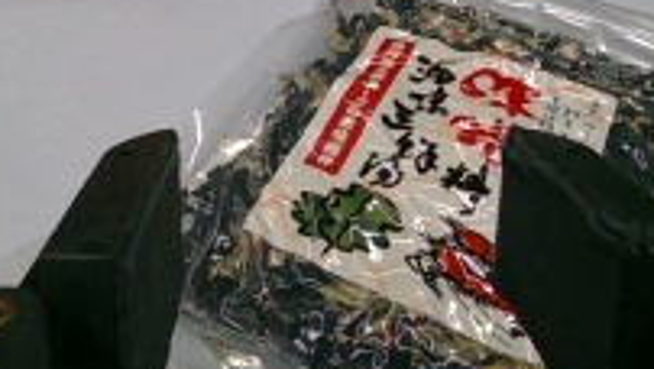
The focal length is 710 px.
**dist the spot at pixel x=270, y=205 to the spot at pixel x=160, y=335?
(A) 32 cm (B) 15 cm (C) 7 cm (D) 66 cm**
B

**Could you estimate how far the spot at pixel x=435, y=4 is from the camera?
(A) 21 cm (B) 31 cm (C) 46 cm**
B

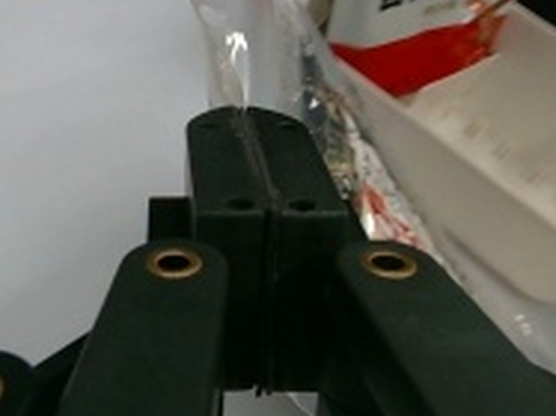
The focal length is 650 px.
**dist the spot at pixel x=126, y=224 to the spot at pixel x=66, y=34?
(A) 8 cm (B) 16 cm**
B

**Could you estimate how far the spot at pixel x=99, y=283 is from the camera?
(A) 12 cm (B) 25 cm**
B

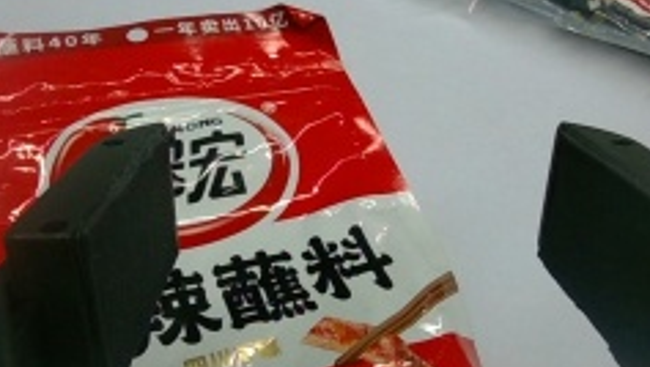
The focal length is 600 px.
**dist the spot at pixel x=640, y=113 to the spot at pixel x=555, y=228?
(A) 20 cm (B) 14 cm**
A

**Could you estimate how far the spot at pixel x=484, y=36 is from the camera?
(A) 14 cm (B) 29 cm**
B

